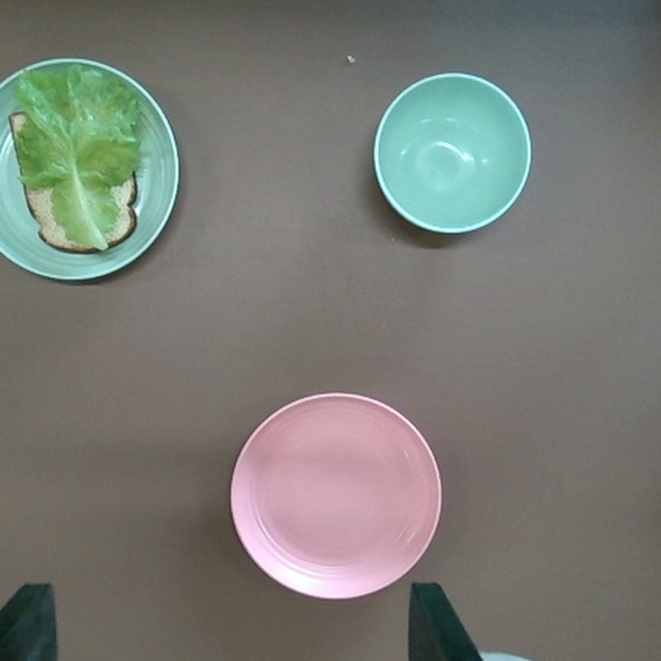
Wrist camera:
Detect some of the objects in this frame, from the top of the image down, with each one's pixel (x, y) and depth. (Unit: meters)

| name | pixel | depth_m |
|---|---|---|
| green lettuce leaf | [78, 140] | 0.542 |
| green bowl | [452, 151] | 0.555 |
| bread slice | [39, 202] | 0.559 |
| pink plate | [334, 495] | 0.590 |

